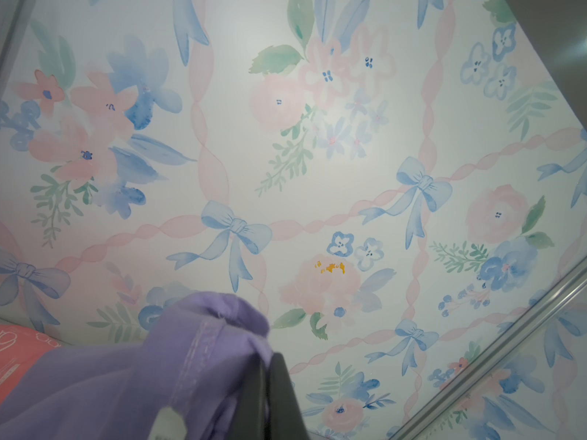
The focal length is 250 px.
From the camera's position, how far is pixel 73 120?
343mm

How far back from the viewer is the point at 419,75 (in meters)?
0.472

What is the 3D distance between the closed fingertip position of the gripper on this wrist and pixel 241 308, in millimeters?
23

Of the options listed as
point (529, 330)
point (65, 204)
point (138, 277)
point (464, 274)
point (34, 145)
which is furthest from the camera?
point (529, 330)

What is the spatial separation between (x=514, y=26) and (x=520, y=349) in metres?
0.732

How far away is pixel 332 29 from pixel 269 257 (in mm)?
388

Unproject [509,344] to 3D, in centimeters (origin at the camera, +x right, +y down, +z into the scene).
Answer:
(58.7, 32.2, 74.6)

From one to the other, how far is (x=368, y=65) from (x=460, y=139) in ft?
0.799

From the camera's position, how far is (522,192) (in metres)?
0.615

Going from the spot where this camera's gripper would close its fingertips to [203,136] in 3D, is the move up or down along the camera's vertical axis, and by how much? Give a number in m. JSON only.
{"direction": "up", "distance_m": 0.184}

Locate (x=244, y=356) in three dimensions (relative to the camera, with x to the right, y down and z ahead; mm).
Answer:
(-18, 46, 86)

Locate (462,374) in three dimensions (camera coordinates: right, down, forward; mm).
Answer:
(488, 426, 776)

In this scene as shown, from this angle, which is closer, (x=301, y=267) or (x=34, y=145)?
(x=34, y=145)

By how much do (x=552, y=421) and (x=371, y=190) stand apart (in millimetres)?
679

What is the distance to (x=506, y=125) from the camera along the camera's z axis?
21.67 inches

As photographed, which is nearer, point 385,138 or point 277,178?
point 277,178

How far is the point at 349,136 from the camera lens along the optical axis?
1.555 feet

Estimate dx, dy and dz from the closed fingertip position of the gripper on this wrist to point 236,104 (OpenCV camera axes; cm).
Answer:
(-8.6, -23.0, 31.0)

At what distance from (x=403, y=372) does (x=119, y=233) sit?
2.607 ft

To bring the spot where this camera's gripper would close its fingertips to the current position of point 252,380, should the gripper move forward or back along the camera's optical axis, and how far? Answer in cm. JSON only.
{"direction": "back", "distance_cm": 1.7}

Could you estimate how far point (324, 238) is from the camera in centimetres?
53.0

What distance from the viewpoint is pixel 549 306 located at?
733mm

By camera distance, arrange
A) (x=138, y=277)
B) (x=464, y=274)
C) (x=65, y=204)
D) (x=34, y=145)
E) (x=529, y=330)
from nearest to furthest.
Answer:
1. (x=34, y=145)
2. (x=65, y=204)
3. (x=138, y=277)
4. (x=464, y=274)
5. (x=529, y=330)

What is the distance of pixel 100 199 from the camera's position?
0.387 metres

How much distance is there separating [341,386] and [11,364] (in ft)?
2.274

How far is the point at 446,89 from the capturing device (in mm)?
495
